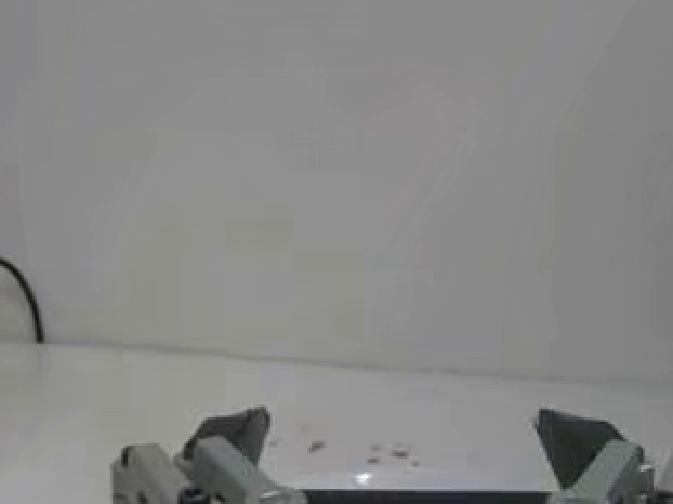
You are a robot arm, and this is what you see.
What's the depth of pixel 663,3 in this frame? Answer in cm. roughly 51.1 centimeters
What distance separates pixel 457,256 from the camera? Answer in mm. roughly 582 millimeters
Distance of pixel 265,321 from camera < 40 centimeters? no
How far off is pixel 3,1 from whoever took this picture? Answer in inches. roughly 24.8 inches
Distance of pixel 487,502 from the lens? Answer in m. roughly 0.160 meters
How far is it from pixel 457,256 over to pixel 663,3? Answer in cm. roughly 24.5 centimeters
